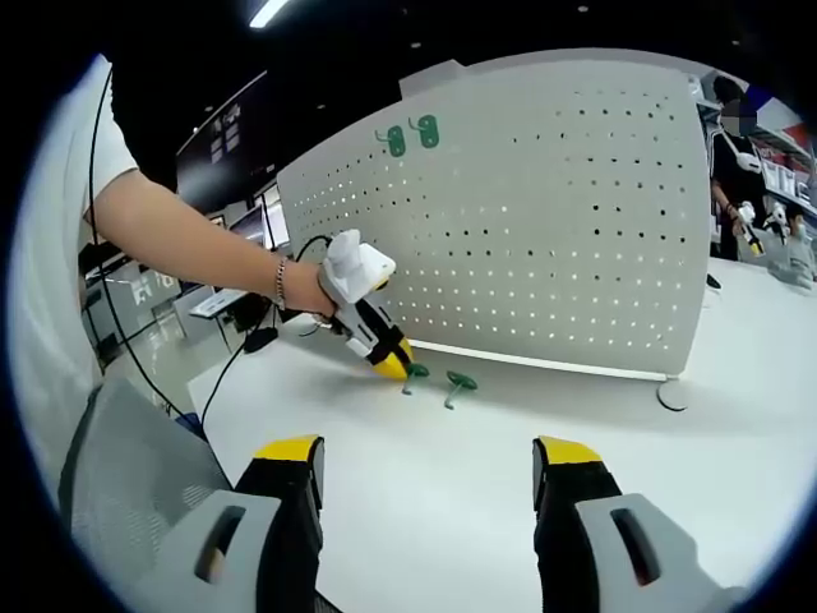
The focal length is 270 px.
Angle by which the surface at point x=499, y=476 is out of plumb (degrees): 90
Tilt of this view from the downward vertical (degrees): 69
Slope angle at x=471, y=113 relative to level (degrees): 90
